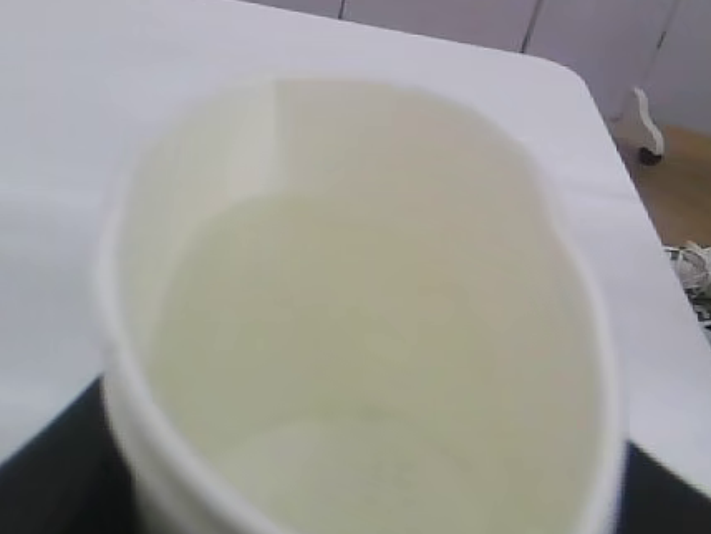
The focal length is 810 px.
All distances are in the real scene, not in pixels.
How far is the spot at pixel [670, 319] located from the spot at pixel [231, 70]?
The distance is about 24.7 centimeters.

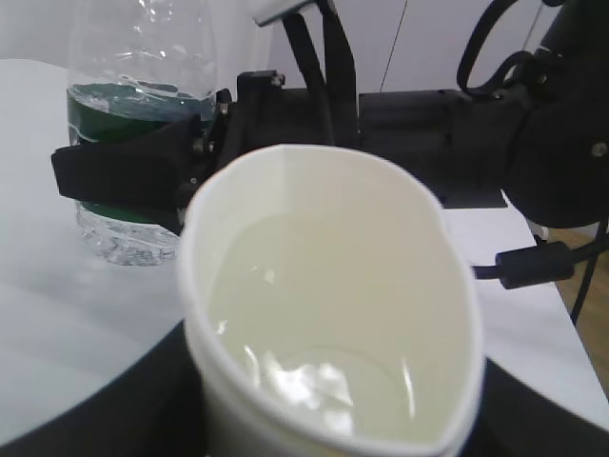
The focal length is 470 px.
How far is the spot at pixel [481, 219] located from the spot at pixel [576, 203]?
The distance is about 24.2 centimeters.

